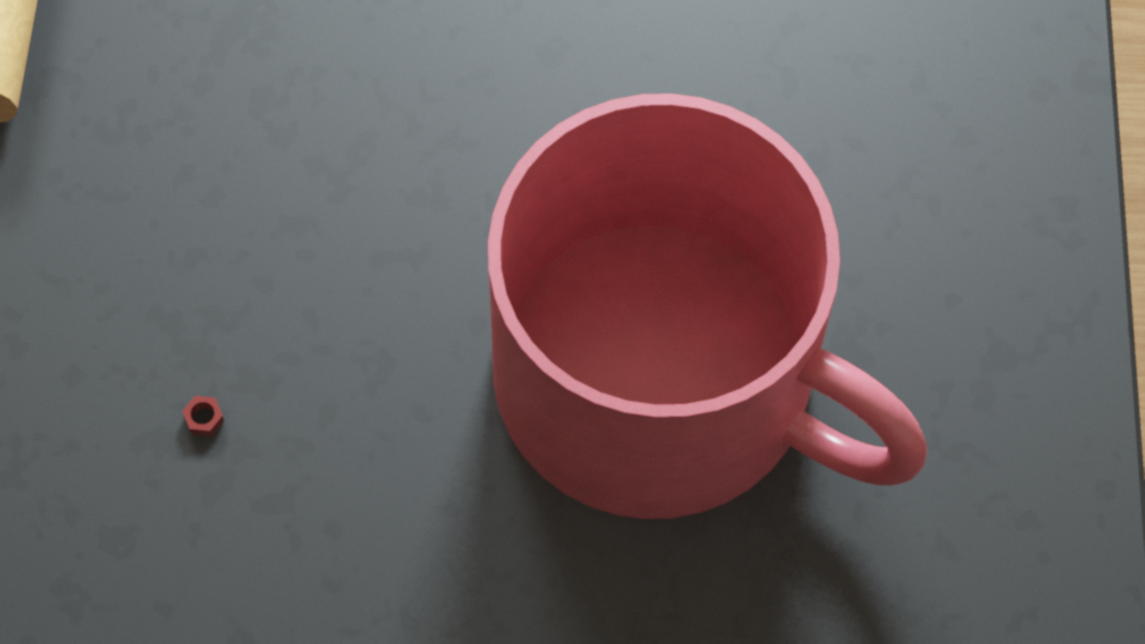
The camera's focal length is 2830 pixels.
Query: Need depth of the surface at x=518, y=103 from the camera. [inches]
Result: 32.0 inches
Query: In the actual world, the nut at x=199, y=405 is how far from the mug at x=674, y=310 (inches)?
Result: 5.3 inches
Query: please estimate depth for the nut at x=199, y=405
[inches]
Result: 30.5 inches
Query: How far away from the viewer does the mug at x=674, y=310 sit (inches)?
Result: 30.9 inches
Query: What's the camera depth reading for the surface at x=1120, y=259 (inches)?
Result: 31.4 inches
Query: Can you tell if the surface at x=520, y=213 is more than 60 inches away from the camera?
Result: no
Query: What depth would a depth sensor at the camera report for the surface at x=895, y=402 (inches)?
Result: 27.9 inches
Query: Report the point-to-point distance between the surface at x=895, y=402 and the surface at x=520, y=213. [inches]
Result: 4.3 inches
